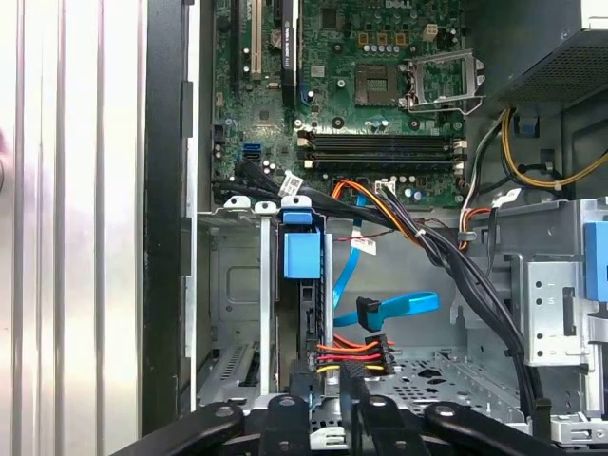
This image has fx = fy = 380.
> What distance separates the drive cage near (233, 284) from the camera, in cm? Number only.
37.1
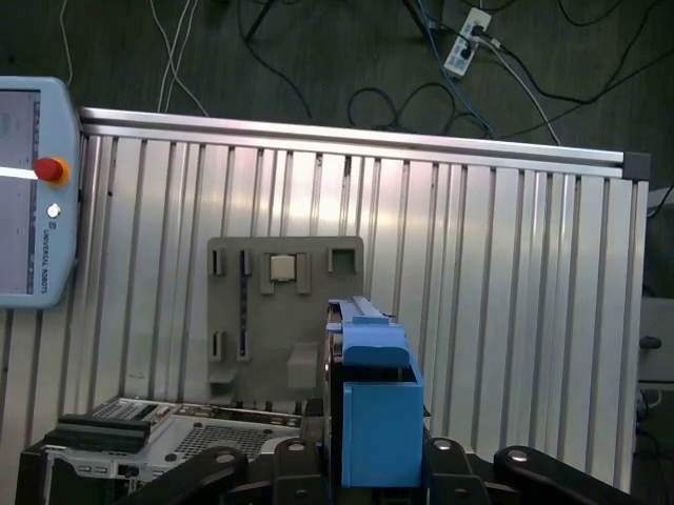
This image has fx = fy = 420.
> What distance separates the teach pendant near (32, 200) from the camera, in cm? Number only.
52.8
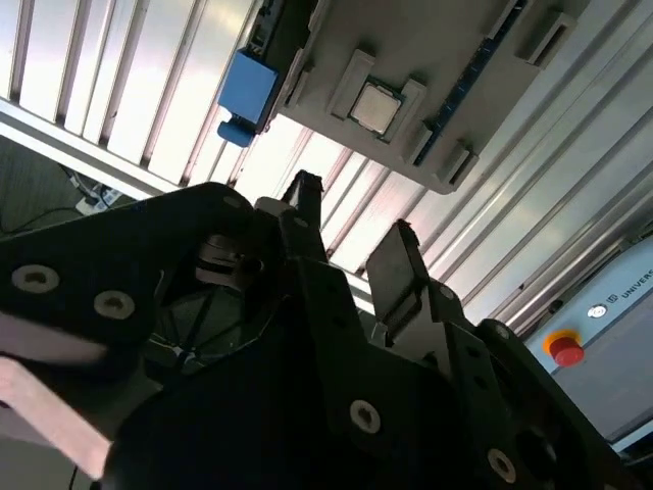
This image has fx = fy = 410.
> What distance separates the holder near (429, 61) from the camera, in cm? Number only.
31.5
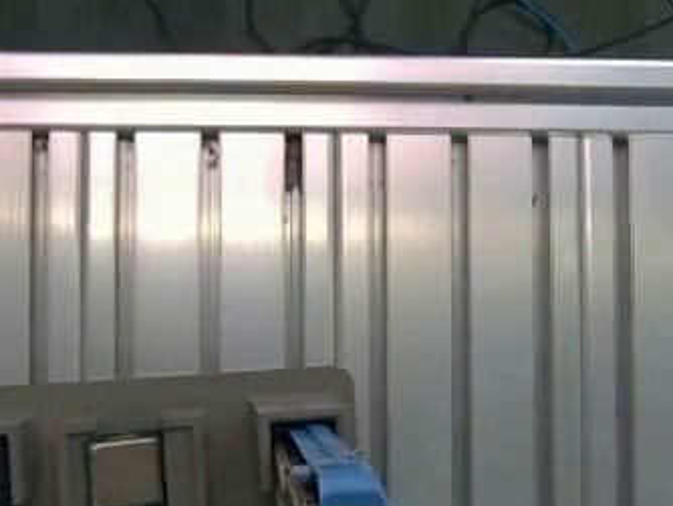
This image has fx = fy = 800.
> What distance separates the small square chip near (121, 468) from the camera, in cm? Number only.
34.3
